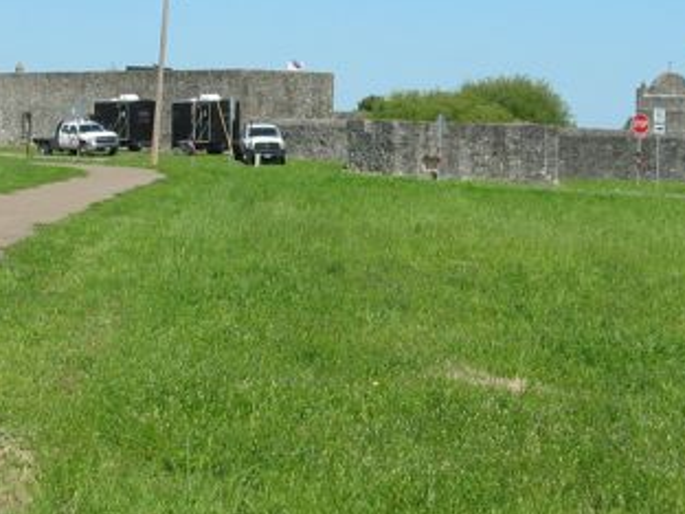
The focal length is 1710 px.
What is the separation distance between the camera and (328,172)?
2135 inches

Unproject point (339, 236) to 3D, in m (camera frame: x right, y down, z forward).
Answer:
(-0.05, -0.30, 24.29)

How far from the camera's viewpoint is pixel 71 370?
12082mm

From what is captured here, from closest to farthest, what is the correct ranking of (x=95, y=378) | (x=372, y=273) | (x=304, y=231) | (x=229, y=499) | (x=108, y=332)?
(x=229, y=499) < (x=95, y=378) < (x=108, y=332) < (x=372, y=273) < (x=304, y=231)

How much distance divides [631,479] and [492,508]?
118 centimetres

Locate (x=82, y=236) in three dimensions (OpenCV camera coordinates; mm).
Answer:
(-3555, -283, 23352)

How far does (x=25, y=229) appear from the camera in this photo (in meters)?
24.2

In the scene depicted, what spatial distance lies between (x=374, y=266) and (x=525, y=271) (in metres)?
1.78

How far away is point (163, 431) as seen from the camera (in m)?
9.86

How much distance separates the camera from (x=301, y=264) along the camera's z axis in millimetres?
19729

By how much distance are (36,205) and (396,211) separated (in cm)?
637

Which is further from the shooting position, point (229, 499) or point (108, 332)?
point (108, 332)

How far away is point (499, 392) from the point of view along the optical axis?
40.1 ft

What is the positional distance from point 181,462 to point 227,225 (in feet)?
52.1

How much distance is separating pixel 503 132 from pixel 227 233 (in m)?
35.9

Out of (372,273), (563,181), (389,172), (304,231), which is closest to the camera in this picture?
(372,273)

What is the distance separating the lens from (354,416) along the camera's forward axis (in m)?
10.8

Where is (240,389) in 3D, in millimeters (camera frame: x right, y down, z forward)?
(-671, 871, 11297)

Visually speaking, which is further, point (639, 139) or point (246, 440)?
point (639, 139)

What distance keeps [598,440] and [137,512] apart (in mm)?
3529

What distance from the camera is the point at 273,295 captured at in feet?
54.8

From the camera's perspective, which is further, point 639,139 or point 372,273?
point 639,139

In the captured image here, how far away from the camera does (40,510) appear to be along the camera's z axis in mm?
8011
